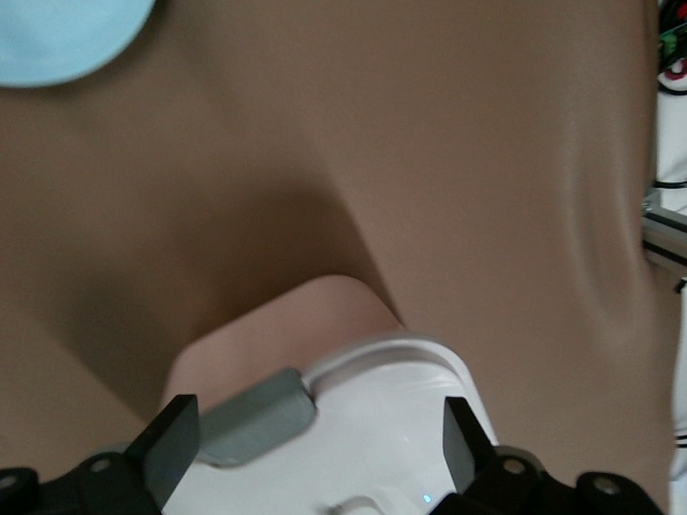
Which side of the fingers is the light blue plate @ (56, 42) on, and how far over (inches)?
6.4 in left
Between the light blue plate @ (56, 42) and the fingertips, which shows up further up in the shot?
The light blue plate @ (56, 42)
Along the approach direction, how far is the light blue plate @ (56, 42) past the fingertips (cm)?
Approximately 9.7 cm
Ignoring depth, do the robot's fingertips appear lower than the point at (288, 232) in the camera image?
Yes
